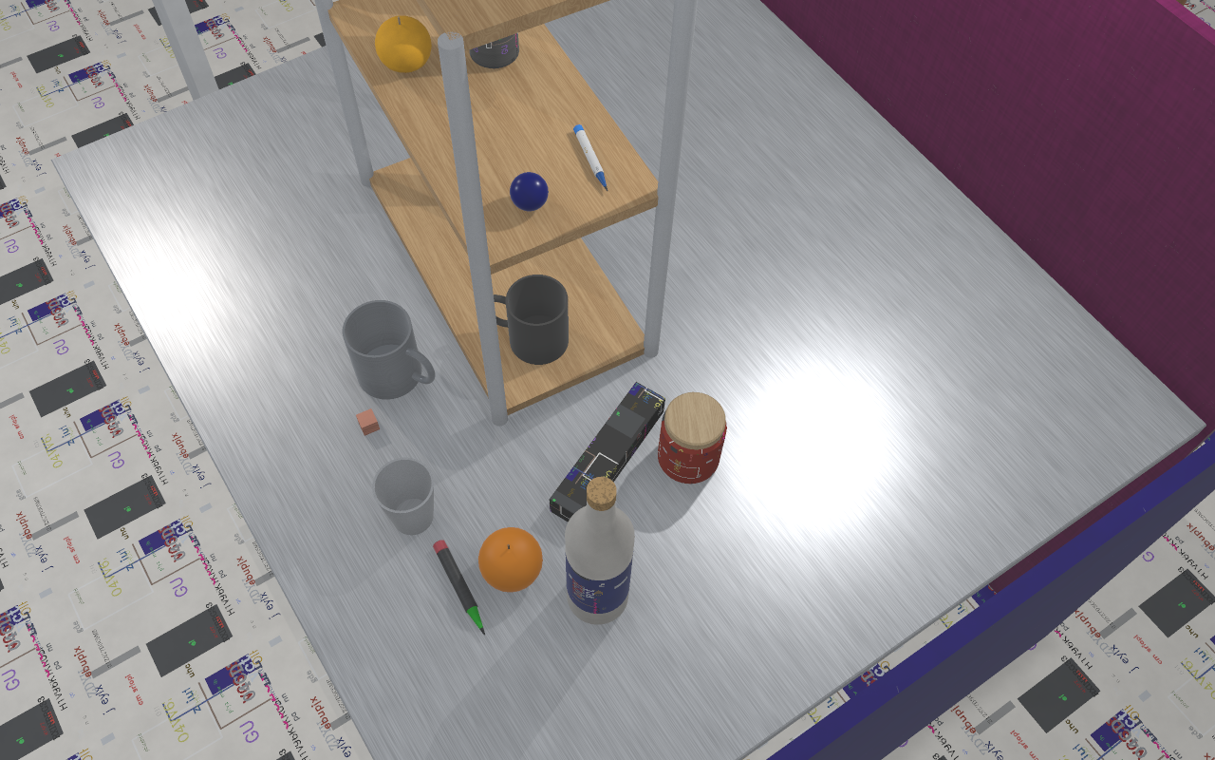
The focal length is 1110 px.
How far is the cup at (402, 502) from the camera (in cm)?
135.0
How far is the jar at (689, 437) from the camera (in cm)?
137.0
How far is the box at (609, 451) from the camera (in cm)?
150.4
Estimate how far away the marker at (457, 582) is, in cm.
139.5
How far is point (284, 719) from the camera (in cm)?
203.8
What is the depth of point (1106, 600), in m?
2.187
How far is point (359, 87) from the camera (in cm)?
179.0
